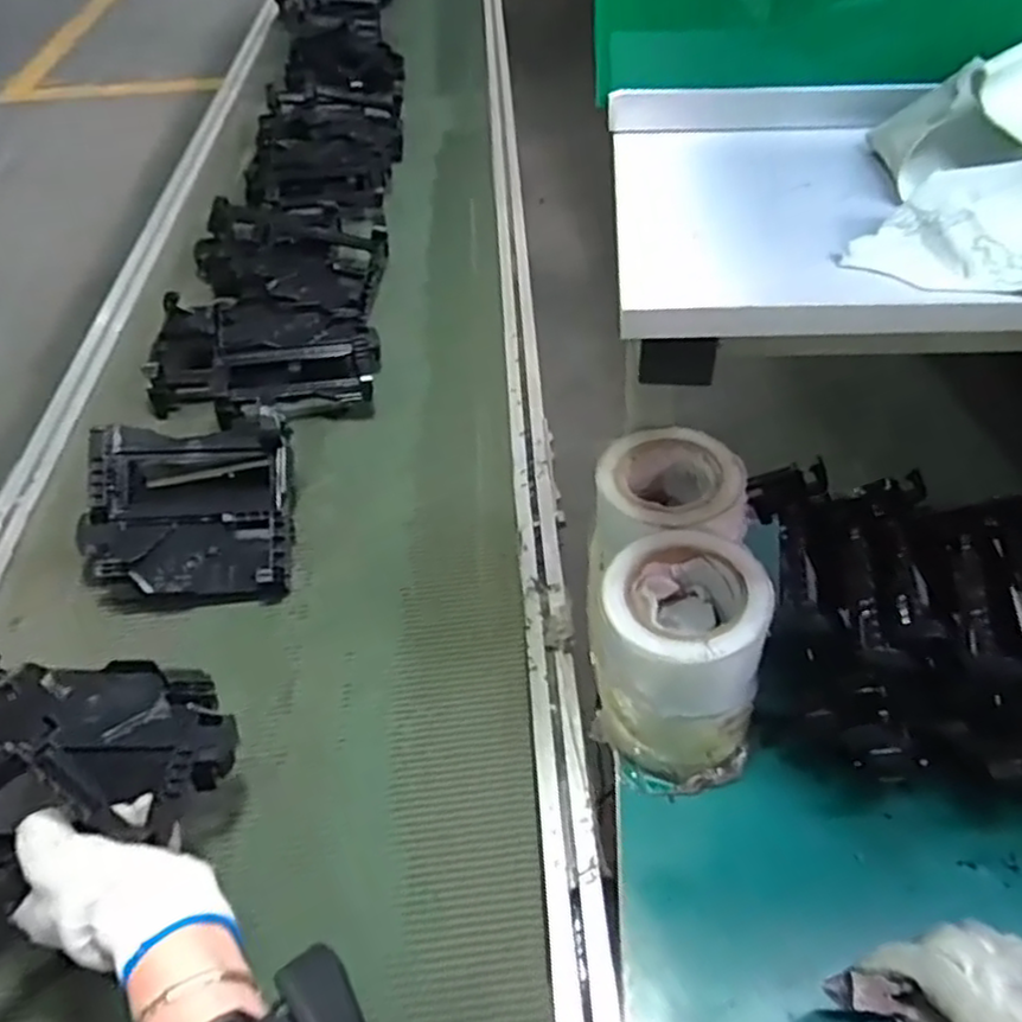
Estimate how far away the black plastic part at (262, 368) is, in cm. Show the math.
Edges: (149, 354), (373, 379)
Real span ≈ 26.4 cm
Span in the image = √((373 − 149)² + (379 − 354)²) = 225 px
Focal length ≈ 820 px
Distance = focal length × real span ÷ span in the image = 820 × 26.4 ÷ 225 = 96.2 cm
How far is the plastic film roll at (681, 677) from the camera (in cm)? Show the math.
Edges: (681, 529), (681, 794)
Real span ≈ 20.0 cm
Span in the image = 794 − 529 = 265 px
Distance = focal length × real span ÷ span in the image = 820 × 20.0 ÷ 265 = 61.9 cm
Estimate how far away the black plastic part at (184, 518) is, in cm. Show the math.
Edges: (76, 526), (294, 524)
Real span ≈ 20.8 cm
Span in the image = √((294 − 76)² + (526 − 524)²) = 218 px
Distance = focal length × real span ÷ span in the image = 820 × 20.8 ÷ 218 = 78.2 cm
